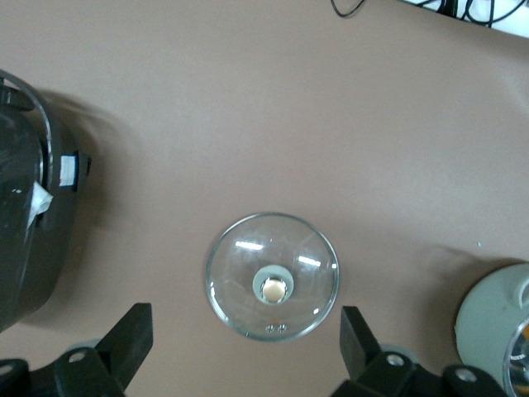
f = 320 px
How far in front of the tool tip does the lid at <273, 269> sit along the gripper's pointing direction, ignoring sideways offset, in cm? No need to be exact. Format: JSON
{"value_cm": 38}

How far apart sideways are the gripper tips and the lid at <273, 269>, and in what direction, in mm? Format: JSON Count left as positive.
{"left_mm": -20}

